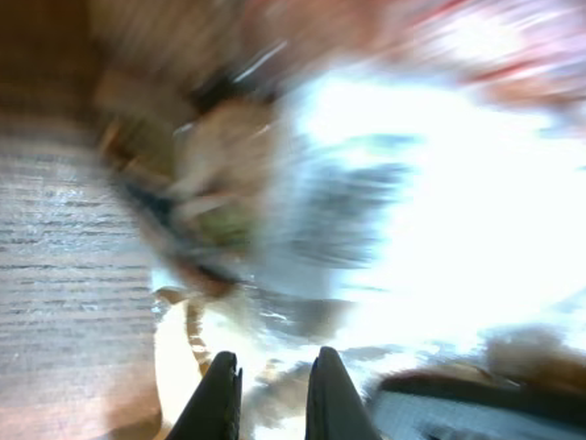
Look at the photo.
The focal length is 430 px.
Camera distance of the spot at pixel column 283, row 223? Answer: approximately 10.5 centimetres
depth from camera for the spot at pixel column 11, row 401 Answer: approximately 11.3 centimetres
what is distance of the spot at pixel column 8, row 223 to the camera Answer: approximately 8.2 centimetres
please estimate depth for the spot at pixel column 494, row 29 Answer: approximately 9.4 centimetres
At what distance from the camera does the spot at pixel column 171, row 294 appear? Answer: approximately 11.0 centimetres
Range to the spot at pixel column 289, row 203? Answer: approximately 10.3 centimetres
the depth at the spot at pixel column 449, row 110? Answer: approximately 10.0 centimetres
